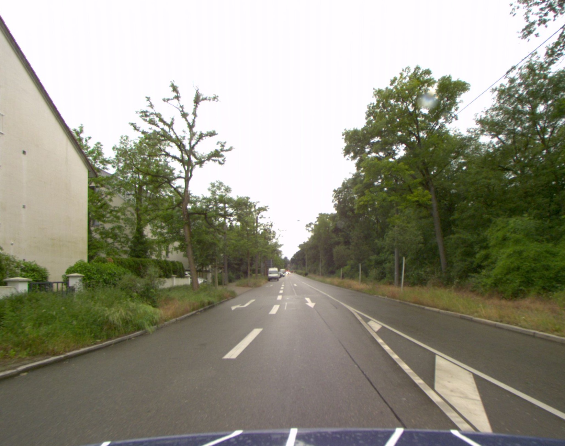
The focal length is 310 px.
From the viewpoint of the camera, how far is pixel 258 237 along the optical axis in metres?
40.3

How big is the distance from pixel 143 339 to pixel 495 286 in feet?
54.2

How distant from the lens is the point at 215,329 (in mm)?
9082

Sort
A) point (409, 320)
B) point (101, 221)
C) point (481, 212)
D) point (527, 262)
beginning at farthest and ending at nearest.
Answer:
point (101, 221), point (481, 212), point (527, 262), point (409, 320)

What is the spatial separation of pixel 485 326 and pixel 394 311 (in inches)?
148

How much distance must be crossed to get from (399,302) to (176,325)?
11083 millimetres

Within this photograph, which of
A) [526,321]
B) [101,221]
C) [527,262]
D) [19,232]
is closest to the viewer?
[526,321]

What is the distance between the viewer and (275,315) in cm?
1146

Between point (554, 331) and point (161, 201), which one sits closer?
point (554, 331)

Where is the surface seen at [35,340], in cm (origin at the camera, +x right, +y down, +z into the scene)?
(-462, 222, 580)

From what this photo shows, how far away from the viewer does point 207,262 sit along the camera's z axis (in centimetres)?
3480

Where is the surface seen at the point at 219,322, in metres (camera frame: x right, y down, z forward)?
(-2.07, 3.36, 10.21)

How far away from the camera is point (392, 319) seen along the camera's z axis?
1025 cm

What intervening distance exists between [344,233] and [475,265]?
43488 mm

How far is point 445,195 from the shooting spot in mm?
33615

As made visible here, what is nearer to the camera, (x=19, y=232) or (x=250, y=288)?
(x=19, y=232)

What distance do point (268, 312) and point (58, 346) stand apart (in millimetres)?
7616

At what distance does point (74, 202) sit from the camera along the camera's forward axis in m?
19.5

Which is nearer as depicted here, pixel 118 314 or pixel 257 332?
pixel 118 314

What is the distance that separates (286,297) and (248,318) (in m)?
8.50

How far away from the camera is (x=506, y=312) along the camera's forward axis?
8.74 metres

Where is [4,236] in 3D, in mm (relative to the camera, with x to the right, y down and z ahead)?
(-12854, 723, 15150)

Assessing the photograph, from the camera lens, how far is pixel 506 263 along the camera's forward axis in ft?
50.7
